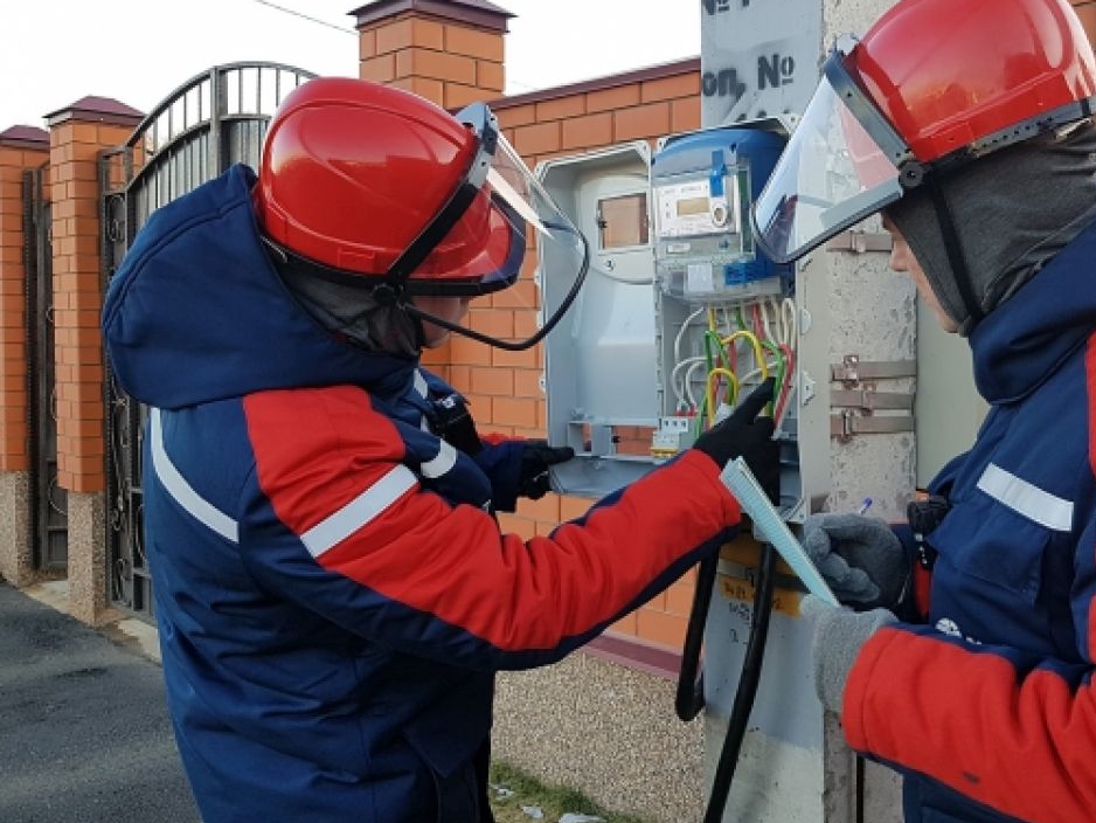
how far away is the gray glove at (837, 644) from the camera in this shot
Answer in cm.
153.0cm

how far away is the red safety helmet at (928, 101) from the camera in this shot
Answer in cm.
152.3cm

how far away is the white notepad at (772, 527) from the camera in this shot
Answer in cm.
169.1cm

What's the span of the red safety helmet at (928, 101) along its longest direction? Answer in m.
0.367m

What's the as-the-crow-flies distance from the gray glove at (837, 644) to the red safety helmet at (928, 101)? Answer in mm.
533mm

